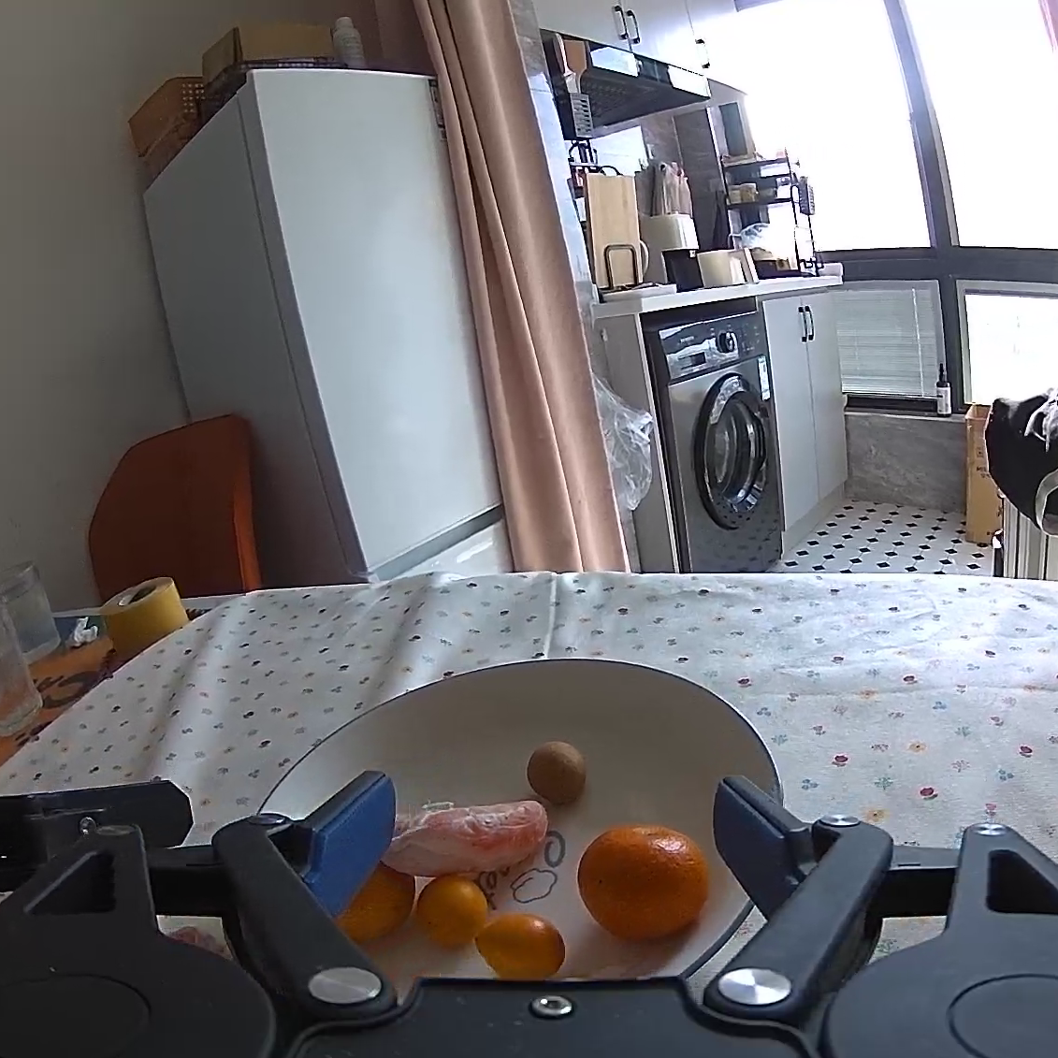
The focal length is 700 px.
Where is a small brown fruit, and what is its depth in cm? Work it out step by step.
Pixel: (557, 771)
Edges: (527, 773), (586, 773)
Size in the image = 586 - 527 = 59 px
Physical size: about 2.6 cm
Distance = focal length * physical size / size in the image = 700 * 2.6 / 59 = 30.8 cm
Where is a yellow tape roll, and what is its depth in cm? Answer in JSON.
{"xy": [142, 609], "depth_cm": 55.0}
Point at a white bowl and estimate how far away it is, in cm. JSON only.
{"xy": [624, 670], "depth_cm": 32.2}
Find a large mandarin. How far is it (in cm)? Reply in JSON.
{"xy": [644, 880], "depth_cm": 20.5}
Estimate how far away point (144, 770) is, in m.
0.371
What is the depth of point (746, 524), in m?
1.969
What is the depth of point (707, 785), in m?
0.265
